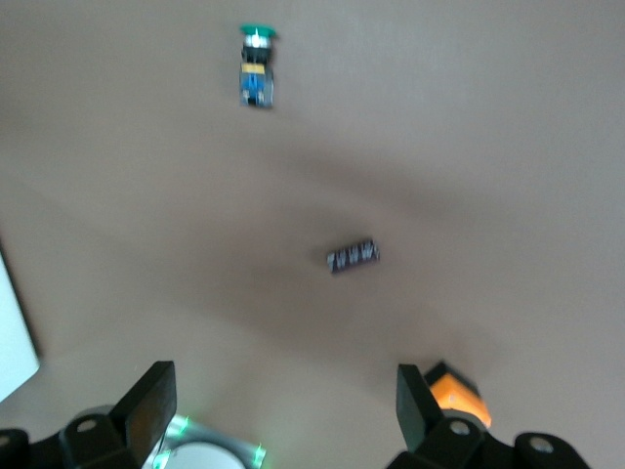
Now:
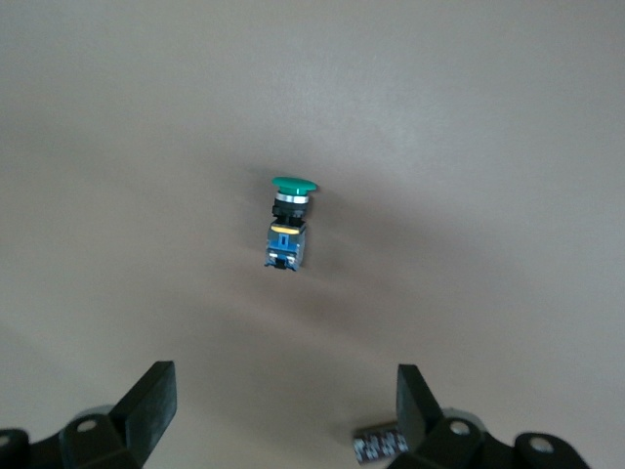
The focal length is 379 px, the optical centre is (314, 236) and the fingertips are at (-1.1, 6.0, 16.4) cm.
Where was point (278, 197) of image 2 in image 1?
[246, 43]
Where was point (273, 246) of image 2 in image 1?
[245, 86]
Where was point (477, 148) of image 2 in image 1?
out of view
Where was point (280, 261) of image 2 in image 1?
[252, 100]
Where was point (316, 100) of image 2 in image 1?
out of view
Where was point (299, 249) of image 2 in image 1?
[267, 89]
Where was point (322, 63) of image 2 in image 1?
out of view
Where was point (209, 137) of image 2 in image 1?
out of view
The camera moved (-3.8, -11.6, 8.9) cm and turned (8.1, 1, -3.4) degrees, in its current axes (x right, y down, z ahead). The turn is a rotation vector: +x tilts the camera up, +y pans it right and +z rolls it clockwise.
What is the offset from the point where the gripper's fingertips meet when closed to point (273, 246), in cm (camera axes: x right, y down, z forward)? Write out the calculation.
In image 1: (245, 86)
Lens distortion: small
Corrected for the turn = (245, 86) rotated by (-8.1, -1, 3.4) degrees = (248, 141)
Parallax in y = 141 - 246 = -105 px
Pixels from centre = 141 - 236 = -95 px
Depth = (focal length * move down - pixels from centre * move ahead) / parallax = (379 * (-11.6) - (-95) * 8.9) / (-105) = (-4396.4 - (-845.5)) / (-105) = -3550.9 / (-105) = 33.8 cm
Right of the camera = (x - centre x) * depth / focal length = (273 - 314) * 33.8 / 379 = -3.7 cm
Down from the camera = (y - centre y) * depth / focal length = (246 - 236) * 33.8 / 379 = 0.9 cm
Offset = (right, down, depth) - fingertips = (-3.7, 0.9, 33.8) - (-1.1, 6.0, 16.4) = (-2.6, -5.1, 17.4) cm
If I closed now, would that point be between the fingertips? no
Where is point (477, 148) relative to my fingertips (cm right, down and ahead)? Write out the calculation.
In image 1: out of view, so can't triangulate
Estimated depth ≈ 32.3 cm
Right of the camera = (x - centre x) * depth / focal length = (477 - 314) * 32.3 / 379 = 13.9 cm
Down from the camera = (y - centre y) * depth / focal length = (148 - 236) * 32.3 / 379 = -7.5 cm
Offset = (right, down, depth) - fingertips = (13.9, -7.5, 32.3) - (-1.1, 6.0, 16.4) = (15.0, -13.5, 15.9) cm
If I closed now, would that point be between the fingertips? no
